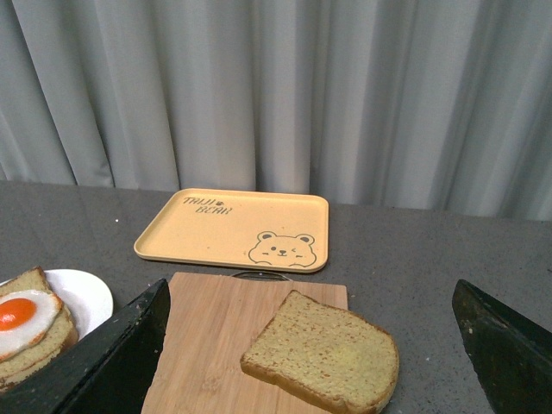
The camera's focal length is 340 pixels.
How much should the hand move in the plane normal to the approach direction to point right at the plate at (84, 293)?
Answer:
left 258 millimeters, then down 246 millimeters
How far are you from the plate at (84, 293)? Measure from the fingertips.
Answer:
438 millimeters
